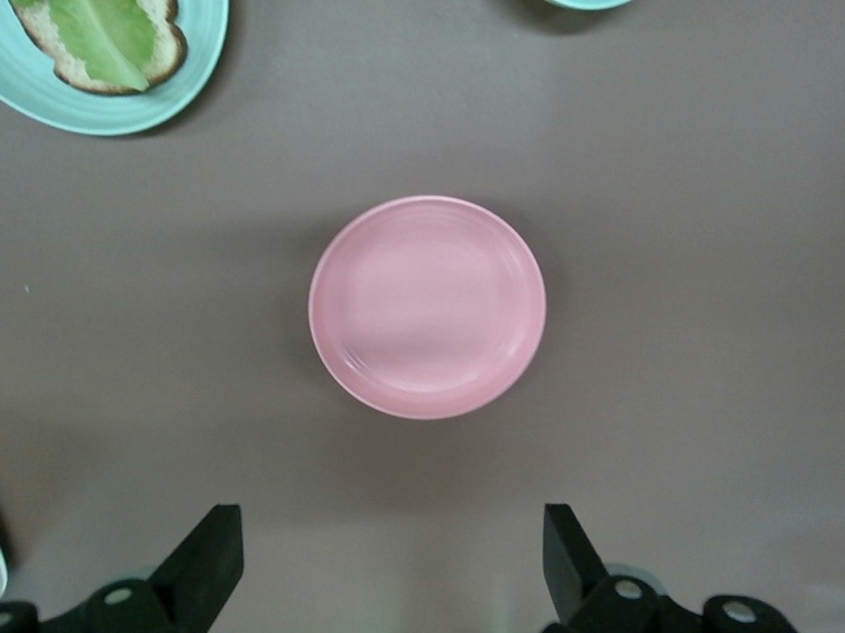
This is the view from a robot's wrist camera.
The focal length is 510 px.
Input: What forward advance puts the fingertips level with the pink plate near <429, 307> in cm?
Output: Roughly 29.0 centimetres.
Input: The gripper should point straight at the pink plate near <429, 307>. How far must it move in each in-plane direction in cm?
Output: 1.2 centimetres right, 5.0 centimetres up.
